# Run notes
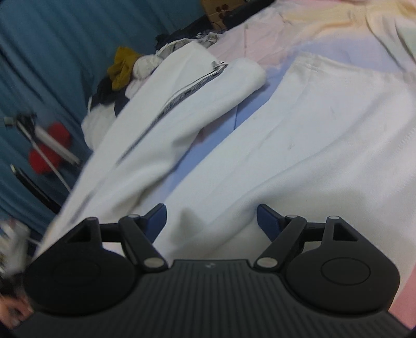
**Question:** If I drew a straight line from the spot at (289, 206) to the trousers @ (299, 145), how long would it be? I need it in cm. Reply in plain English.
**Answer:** About 6.6 centimetres.

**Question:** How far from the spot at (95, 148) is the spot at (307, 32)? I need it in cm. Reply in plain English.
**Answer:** 98.0 centimetres

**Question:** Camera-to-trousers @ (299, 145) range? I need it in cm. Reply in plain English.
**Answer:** About 17.9 centimetres from the camera.

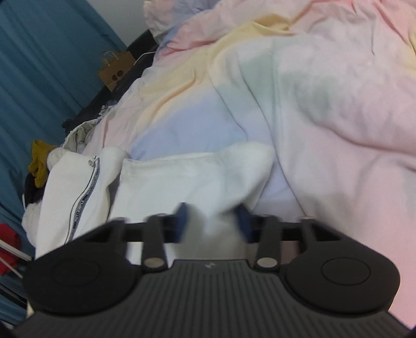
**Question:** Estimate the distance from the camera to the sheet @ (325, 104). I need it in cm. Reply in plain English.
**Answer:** Depth: 16.6 centimetres.

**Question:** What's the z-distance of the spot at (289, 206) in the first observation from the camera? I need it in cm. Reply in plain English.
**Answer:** Looks like 14.7 centimetres.

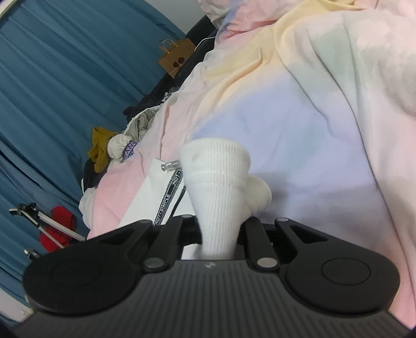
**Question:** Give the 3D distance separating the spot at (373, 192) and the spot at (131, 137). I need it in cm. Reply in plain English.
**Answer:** My estimate is 101.6 centimetres.

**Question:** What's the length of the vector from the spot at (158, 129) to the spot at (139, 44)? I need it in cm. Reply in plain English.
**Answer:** Approximately 140.2 centimetres.

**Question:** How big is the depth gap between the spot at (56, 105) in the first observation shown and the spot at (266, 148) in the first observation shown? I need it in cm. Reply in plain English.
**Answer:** Approximately 81.2 centimetres.

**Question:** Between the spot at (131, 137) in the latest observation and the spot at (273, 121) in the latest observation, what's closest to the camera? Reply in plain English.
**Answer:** The spot at (273, 121) in the latest observation.

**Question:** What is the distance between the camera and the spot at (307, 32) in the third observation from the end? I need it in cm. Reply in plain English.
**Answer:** About 25.8 centimetres from the camera.

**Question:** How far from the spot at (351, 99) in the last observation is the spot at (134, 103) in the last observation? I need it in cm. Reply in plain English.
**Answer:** Roughly 153.3 centimetres in a straight line.

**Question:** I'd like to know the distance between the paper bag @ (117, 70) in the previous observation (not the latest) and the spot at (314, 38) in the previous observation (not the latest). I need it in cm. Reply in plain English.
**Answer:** About 137.4 centimetres.

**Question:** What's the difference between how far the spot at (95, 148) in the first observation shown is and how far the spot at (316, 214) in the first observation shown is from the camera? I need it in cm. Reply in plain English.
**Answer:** The gap is 71.7 centimetres.

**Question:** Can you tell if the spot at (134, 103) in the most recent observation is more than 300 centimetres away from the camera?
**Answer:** no

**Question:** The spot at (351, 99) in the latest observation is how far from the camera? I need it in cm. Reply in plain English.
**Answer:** Roughly 14.0 centimetres from the viewpoint.

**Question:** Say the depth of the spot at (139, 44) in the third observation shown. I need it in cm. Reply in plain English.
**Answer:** Approximately 133.7 centimetres.

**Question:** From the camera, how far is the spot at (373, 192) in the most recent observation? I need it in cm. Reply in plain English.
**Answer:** Its depth is about 9.9 centimetres.

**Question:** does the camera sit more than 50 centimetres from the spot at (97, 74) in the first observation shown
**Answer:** yes

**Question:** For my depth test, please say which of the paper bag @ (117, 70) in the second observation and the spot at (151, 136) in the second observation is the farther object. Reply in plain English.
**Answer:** It would be the paper bag @ (117, 70) in the second observation.

